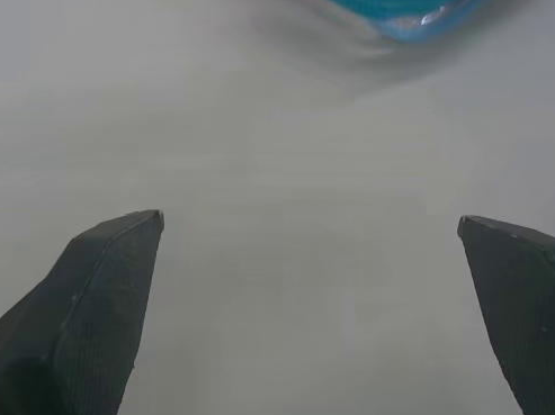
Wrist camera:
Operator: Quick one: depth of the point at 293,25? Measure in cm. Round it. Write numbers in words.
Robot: eighteen centimetres
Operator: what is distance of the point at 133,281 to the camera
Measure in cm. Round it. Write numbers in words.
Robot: eight centimetres
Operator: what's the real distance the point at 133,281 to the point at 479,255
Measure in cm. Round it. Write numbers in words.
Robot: seven centimetres
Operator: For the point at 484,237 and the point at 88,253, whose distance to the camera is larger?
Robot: the point at 484,237
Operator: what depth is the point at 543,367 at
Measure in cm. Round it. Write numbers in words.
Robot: seven centimetres
